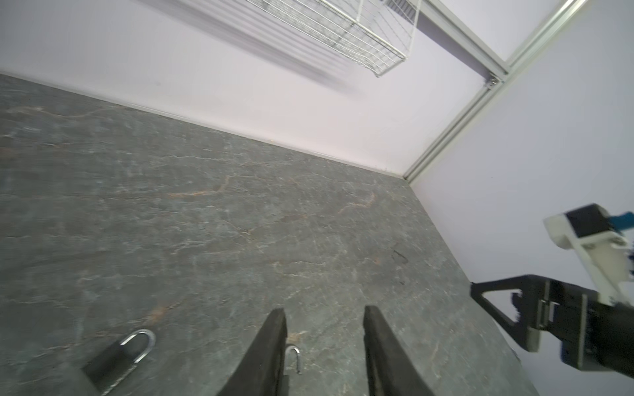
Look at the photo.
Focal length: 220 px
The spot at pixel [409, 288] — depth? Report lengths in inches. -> 18.5 inches
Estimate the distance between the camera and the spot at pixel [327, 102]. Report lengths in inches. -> 22.5 inches
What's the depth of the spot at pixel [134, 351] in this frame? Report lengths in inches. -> 9.0 inches
